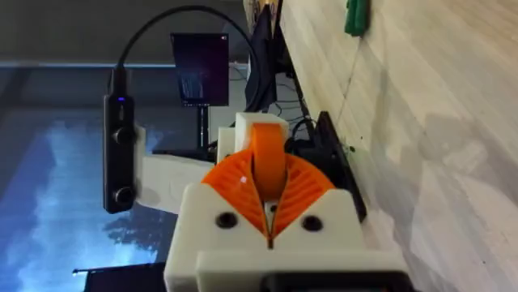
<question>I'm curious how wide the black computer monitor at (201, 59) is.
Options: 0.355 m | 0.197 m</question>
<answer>0.355 m</answer>
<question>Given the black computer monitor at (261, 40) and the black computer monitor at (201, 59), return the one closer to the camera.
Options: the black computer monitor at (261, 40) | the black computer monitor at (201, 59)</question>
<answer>the black computer monitor at (261, 40)</answer>
